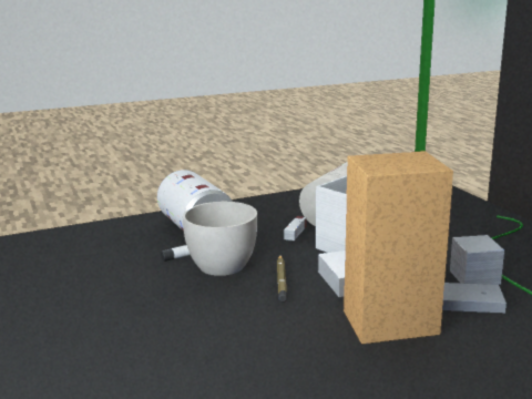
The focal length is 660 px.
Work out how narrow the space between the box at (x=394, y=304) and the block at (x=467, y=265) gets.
2.8 inches.
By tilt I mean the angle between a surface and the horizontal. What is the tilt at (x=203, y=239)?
87 deg.
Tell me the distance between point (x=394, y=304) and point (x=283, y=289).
5.8 inches.
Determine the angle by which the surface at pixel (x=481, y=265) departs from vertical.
0 deg.
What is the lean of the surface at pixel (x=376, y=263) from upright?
0 deg.
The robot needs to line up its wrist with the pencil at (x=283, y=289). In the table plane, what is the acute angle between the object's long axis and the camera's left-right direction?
90 deg.
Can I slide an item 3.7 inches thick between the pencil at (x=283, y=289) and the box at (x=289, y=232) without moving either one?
No.
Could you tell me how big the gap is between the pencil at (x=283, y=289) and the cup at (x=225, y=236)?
1.3 inches.
